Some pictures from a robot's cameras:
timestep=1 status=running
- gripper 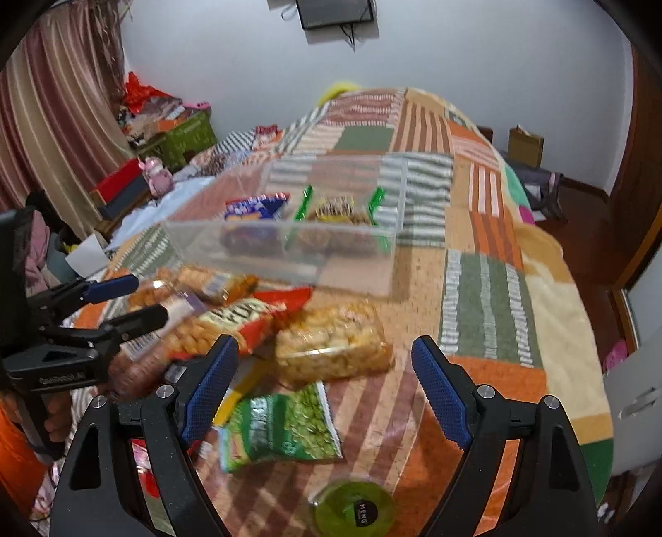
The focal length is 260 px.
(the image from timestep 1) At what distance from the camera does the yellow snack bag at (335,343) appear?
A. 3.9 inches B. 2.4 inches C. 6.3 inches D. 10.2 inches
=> C
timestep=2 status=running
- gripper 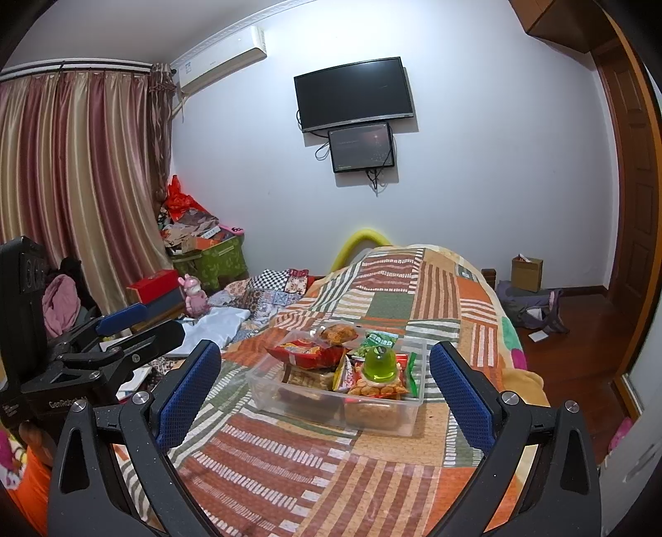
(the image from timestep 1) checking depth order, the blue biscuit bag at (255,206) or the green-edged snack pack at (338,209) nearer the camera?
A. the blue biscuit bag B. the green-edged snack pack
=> B
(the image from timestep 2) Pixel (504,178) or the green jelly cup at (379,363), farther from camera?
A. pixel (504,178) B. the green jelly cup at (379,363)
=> A
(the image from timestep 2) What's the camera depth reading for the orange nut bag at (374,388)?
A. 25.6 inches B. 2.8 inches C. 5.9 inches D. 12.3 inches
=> D
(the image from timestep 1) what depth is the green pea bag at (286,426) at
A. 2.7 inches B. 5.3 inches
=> B
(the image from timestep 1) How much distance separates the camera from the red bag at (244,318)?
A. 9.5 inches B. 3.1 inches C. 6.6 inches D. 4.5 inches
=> C
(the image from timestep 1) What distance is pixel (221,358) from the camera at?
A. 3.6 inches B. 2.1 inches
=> A
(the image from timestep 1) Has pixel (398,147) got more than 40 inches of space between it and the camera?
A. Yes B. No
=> B
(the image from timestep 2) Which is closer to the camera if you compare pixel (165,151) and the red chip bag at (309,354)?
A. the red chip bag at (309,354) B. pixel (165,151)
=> A
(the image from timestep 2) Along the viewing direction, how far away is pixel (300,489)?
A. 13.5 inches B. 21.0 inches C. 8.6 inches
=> C
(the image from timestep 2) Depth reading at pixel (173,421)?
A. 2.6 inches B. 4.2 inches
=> A
